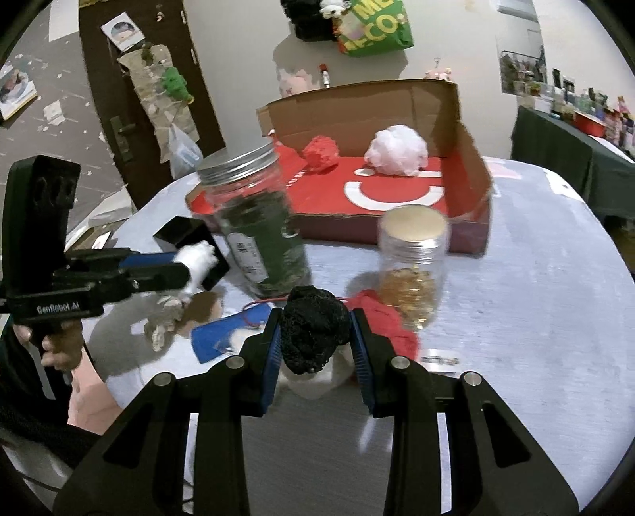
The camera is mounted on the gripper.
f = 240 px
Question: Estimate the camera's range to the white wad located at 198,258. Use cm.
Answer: ~16.4 cm

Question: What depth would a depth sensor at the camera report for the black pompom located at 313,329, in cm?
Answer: ~10.0 cm

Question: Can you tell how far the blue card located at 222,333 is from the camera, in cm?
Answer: ~17.4 cm

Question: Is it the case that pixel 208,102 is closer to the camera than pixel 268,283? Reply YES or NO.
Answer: NO

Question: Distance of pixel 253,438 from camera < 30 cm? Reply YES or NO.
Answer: YES

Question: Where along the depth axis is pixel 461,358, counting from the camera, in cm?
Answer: ~12.9 cm

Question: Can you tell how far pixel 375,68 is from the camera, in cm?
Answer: ~93.7 cm

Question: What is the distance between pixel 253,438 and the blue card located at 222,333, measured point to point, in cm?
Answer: ~8.4 cm

